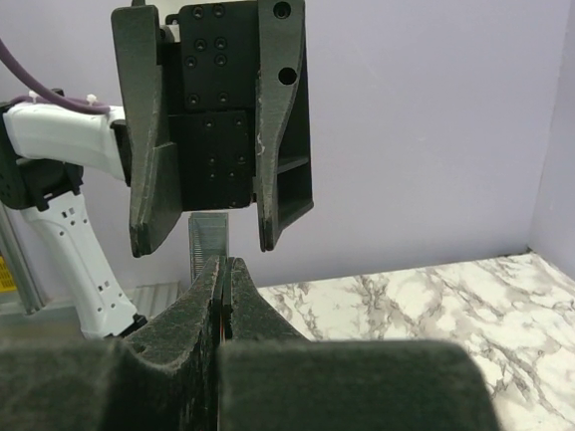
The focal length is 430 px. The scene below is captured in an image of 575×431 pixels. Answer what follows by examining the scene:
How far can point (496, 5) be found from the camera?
0.735 m

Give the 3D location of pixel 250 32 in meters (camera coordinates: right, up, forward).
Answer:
(-0.018, 0.088, 0.204)

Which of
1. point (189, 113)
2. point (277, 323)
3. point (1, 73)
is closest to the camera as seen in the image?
point (277, 323)

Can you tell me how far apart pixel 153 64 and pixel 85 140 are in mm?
232

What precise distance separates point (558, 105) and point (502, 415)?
553 mm

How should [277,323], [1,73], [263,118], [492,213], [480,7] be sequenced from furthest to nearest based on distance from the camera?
[492,213] > [480,7] > [1,73] > [263,118] > [277,323]

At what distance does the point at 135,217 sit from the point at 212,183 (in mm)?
77

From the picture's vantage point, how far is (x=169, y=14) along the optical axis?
205mm

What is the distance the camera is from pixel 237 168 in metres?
0.219

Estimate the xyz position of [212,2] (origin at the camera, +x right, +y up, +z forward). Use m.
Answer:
(-0.037, 0.104, 0.207)

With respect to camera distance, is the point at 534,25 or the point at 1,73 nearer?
the point at 1,73

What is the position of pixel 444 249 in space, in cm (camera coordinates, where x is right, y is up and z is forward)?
(32.8, -7.1, 94.6)

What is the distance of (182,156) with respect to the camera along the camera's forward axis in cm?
21.5

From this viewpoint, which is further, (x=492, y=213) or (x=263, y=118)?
(x=492, y=213)

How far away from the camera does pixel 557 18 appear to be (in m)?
0.761

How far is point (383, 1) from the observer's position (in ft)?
2.310

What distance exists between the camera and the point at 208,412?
6.9 cm

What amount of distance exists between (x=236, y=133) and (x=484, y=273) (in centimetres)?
78.7

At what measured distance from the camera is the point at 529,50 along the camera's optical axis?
778mm

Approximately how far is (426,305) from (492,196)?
0.278 m

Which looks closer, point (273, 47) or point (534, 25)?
point (273, 47)

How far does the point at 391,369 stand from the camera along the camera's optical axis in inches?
1.33

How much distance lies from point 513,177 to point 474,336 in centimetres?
34.8
